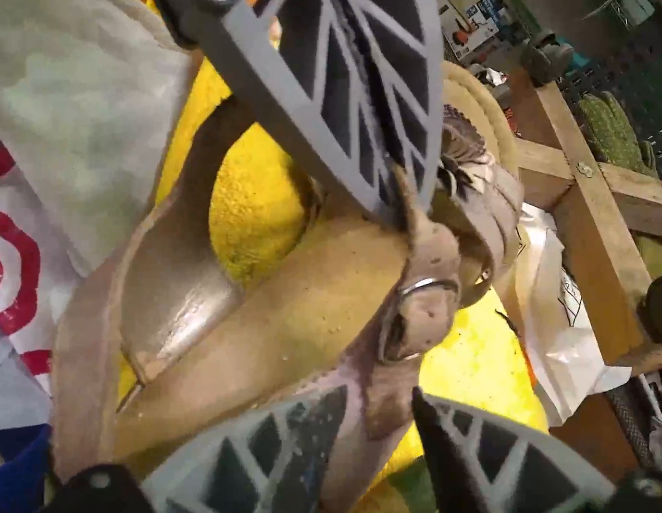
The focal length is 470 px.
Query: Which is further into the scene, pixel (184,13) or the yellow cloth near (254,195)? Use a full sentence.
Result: Of pixel (184,13) and the yellow cloth near (254,195), the camera is farther from the yellow cloth near (254,195).
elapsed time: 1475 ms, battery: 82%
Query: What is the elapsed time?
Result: 1475 ms
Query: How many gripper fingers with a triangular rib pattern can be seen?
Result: Three
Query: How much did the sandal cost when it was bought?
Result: The photo doesn't show what the sandal cost, so I can't tell.
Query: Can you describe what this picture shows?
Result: Grey and black gripper fingers are around a worn tan strappy sandal, with bright yellow material beneath it and a wooden frame off to the right.
